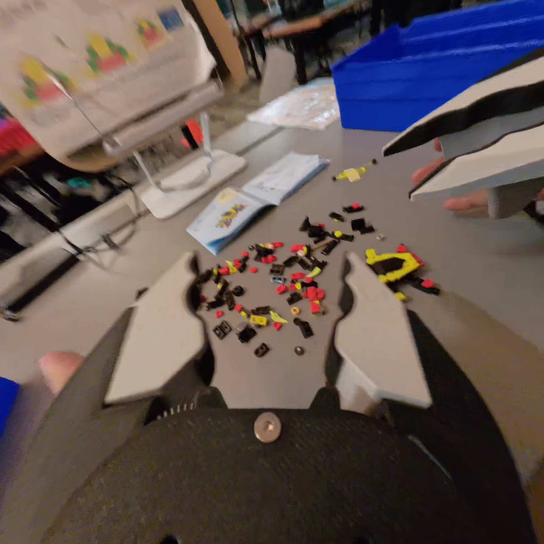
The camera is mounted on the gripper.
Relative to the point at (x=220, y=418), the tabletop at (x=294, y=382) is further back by 5.7 inches.
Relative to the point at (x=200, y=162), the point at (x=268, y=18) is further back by 109.8 inches.
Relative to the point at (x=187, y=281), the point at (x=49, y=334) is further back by 8.9 inches.
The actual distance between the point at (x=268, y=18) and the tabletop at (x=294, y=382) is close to 194.1 inches.
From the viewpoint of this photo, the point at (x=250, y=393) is 8.0 inches away.
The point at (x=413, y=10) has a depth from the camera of 83.4 inches.
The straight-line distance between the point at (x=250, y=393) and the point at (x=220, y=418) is 6.6 inches.
